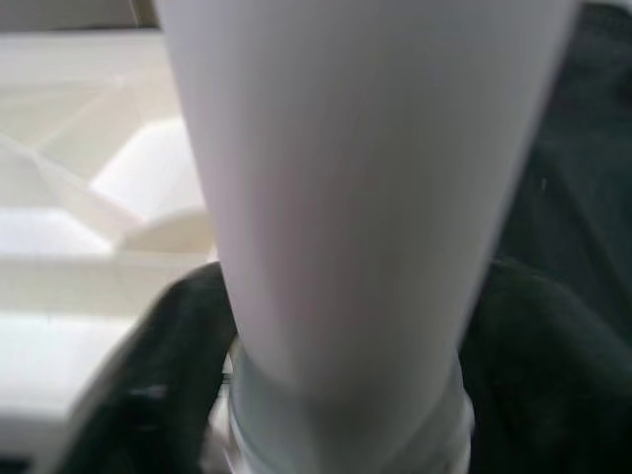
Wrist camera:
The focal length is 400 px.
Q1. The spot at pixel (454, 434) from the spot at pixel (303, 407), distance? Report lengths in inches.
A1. 1.1

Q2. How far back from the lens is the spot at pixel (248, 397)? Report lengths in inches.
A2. 2.7

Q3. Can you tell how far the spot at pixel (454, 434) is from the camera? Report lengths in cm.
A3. 6.9

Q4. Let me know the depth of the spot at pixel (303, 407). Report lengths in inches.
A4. 2.5

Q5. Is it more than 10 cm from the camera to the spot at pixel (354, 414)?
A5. No.

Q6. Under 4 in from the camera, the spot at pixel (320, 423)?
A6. Yes.

